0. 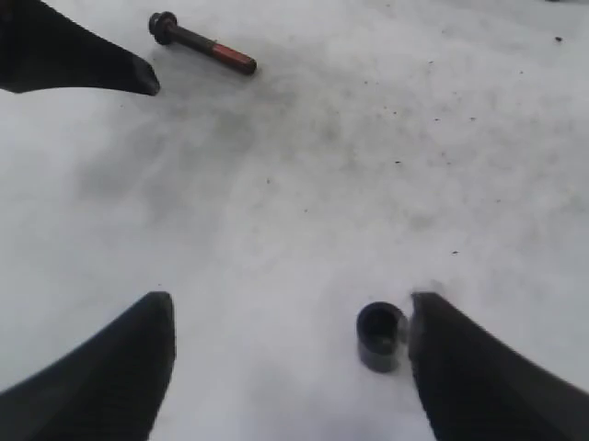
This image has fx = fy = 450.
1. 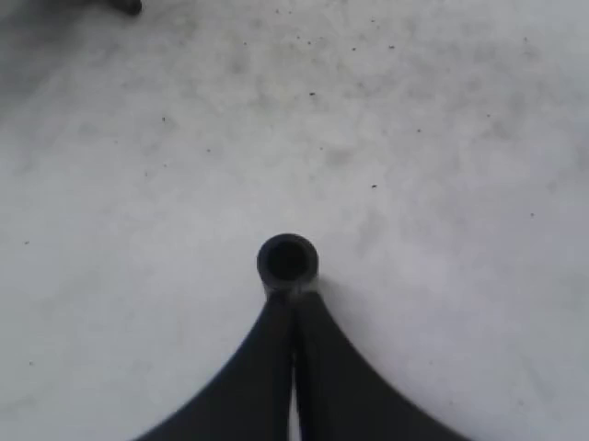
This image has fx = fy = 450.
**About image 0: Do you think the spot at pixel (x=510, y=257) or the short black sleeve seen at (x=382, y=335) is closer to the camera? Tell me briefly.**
The short black sleeve seen at (x=382, y=335) is nearer.

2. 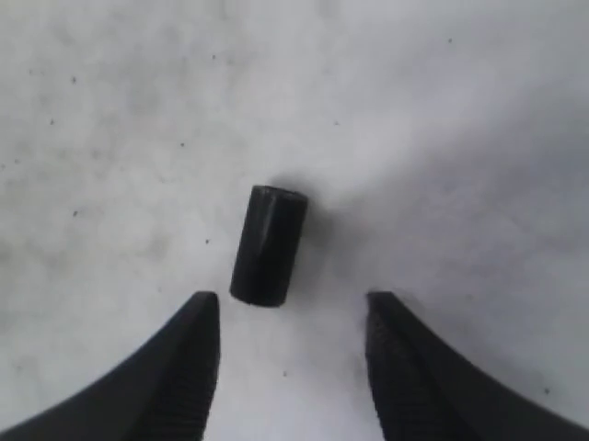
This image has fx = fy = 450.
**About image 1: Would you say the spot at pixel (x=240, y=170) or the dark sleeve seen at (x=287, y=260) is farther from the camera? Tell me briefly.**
The spot at pixel (x=240, y=170).

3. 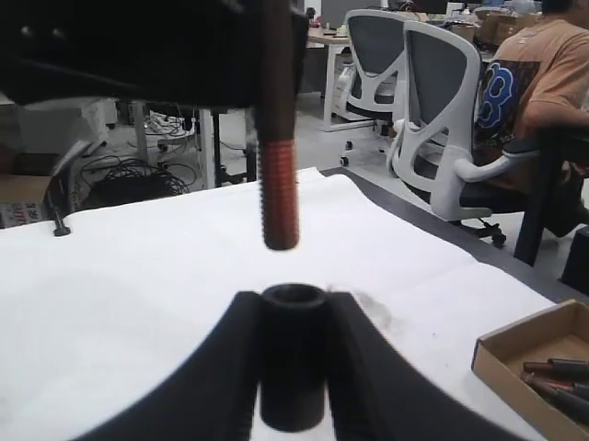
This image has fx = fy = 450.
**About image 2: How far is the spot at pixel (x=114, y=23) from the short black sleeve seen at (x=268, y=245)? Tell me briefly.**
About 0.096 m apart.

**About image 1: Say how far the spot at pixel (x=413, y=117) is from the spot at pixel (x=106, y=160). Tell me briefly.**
About 0.127 m, straight-line.

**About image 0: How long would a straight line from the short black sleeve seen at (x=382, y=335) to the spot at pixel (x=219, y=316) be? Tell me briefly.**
Around 0.072 m, point to point.

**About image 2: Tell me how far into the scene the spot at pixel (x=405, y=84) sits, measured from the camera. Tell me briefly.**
Estimated at 0.132 m.

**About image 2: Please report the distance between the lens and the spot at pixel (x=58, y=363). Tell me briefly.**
Somewhere near 0.169 m.

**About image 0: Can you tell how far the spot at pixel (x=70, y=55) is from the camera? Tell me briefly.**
That's 0.194 m.

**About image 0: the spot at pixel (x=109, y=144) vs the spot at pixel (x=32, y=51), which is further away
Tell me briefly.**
The spot at pixel (x=109, y=144) is farther.

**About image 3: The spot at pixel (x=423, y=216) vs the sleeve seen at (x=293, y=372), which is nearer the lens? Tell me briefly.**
The sleeve seen at (x=293, y=372) is the nearer one.

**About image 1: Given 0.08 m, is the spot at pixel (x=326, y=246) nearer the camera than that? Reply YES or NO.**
NO

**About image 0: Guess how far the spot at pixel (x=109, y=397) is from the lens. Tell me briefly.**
The depth is 0.081 m.

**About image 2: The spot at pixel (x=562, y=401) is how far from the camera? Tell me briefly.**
0.124 m, roughly.

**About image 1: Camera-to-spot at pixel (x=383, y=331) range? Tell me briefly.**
About 0.148 m.

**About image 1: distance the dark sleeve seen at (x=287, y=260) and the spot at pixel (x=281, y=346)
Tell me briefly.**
The distance is about 0.055 m.

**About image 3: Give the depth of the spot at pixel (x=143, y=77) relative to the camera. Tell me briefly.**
About 0.118 m from the camera.

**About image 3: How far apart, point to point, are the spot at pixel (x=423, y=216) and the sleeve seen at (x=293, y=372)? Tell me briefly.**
~0.705 m

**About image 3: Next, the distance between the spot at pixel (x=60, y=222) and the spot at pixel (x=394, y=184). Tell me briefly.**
Looks like 2.380 m.

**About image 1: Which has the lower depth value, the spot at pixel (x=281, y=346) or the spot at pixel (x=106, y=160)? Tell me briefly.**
The spot at pixel (x=281, y=346) is nearer.

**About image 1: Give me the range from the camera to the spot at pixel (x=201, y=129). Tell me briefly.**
Maybe 0.191 m.

